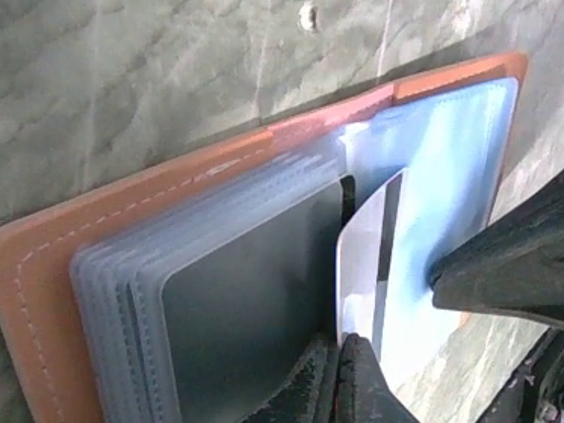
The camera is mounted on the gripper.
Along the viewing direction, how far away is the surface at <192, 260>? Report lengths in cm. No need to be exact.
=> 11
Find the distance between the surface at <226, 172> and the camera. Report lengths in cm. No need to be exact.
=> 13
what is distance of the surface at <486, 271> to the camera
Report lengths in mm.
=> 184
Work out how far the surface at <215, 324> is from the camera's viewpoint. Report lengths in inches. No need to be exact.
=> 5
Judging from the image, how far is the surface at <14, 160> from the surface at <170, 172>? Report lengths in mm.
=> 27
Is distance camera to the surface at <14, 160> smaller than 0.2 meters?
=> Yes
